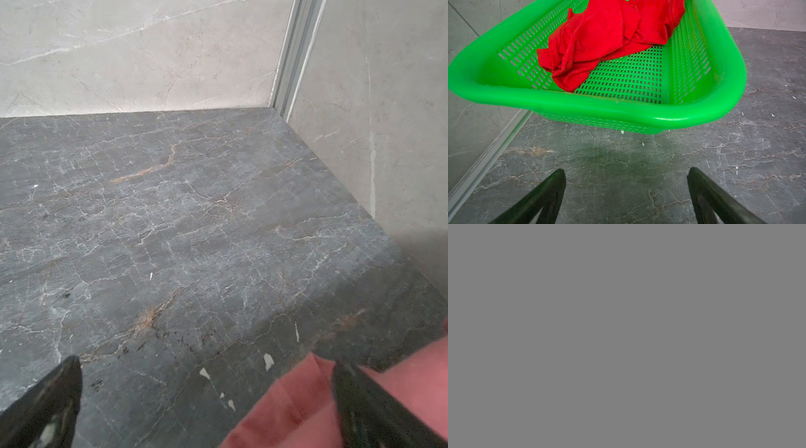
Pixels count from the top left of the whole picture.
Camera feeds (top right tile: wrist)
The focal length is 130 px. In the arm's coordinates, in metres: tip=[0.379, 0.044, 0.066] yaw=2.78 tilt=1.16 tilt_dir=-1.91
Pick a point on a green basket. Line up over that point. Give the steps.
Green basket: pixel (583, 104)
Going straight down, the gripper lands at: (628, 192)
Error right in the image ≈ -0.025 m
Error up in the image ≈ 0.033 m
Image right, in the arm's axes = (cos(yaw), sin(yaw)) = (cos(2.78), sin(2.78)) = (-0.935, 0.354)
Image up, in the arm's axes = (-sin(yaw), cos(yaw)) = (-0.354, -0.935)
Move = error right × image right + error up × image up = -0.025 × (-0.935, 0.354) + 0.033 × (-0.354, -0.935) = (0.012, -0.040) m
Target = tip + move = (0.379, 0.044) + (0.012, -0.040) = (0.391, 0.004) m
Length of the move = √(0.012² + (-0.040)²) = 0.042 m
Lined up already (within 0.02 m)? 0.042 ≥ 0.02, so no
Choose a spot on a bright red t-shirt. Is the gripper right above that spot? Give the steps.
Bright red t-shirt: pixel (603, 38)
Going straight down, the gripper lands at: (628, 192)
Error right in the image ≈ -0.038 m
Error up in the image ≈ 0.204 m
Image right, in the arm's axes = (cos(yaw), sin(yaw)) = (cos(2.78), sin(2.78)) = (-0.935, 0.354)
Image up, in the arm's axes = (-sin(yaw), cos(yaw)) = (-0.354, -0.935)
Move = error right × image right + error up × image up = -0.038 × (-0.935, 0.354) + 0.204 × (-0.354, -0.935) = (-0.037, -0.204) m
Target = tip + move = (0.379, 0.044) + (-0.037, -0.204) = (0.342, -0.160) m
Length of the move = √((-0.037)² + (-0.204)²) = 0.207 m
Lined up (within 0.02 m)? 0.207 ≥ 0.02, so no
